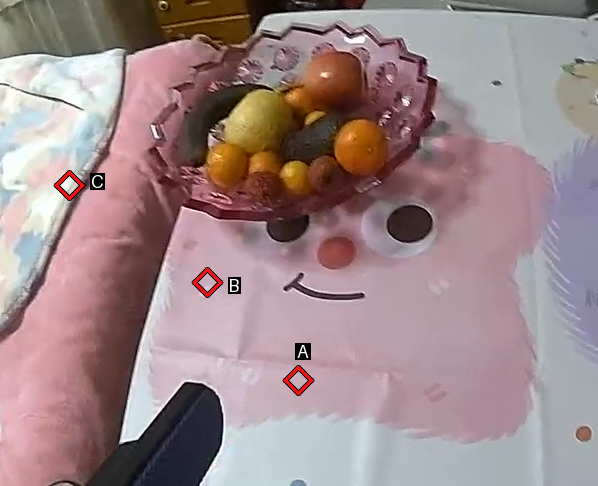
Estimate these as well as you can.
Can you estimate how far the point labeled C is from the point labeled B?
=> Approximately 17.3 in.
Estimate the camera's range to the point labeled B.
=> Approximately 18.3 in.
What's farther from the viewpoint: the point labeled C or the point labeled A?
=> The point labeled C.
